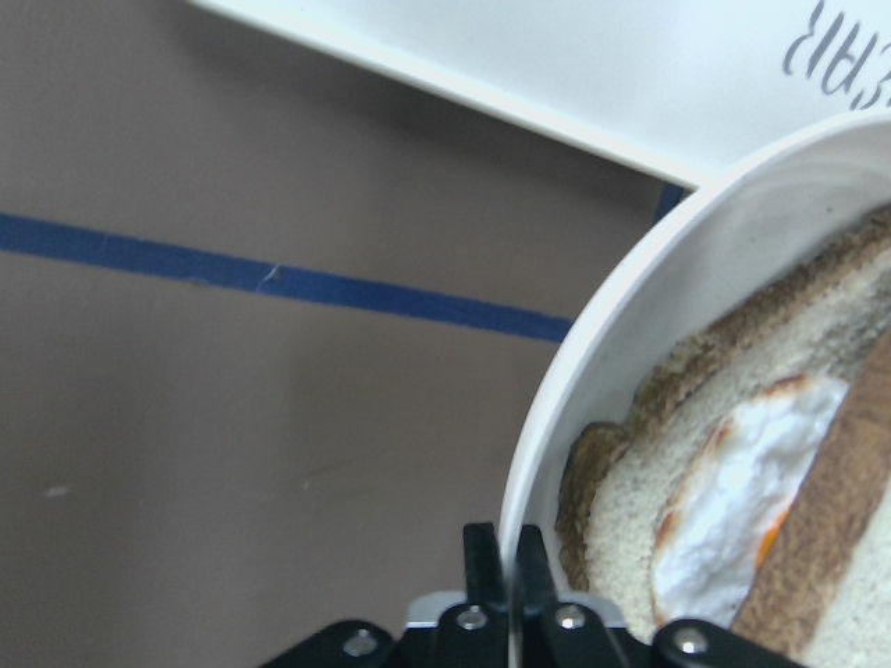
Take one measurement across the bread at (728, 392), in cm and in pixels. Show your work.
True span: about 12.6 cm
Endpoints: (574, 587), (861, 226)
Span in pixels = sqrt((861 - 574)^2 + (587 - 226)^2) = 461 px
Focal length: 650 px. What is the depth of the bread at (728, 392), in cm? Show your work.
Depth = focal length * true span / span in pixels = 650 * 12.6 / 461 = 17.8 cm
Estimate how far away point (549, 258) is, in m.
0.23
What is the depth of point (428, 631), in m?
0.12
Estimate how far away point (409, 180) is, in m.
0.21
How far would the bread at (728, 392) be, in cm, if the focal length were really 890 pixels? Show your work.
Depth = focal length * true span / span in pixels = 890 * 12.6 / 461 = 24.3 cm
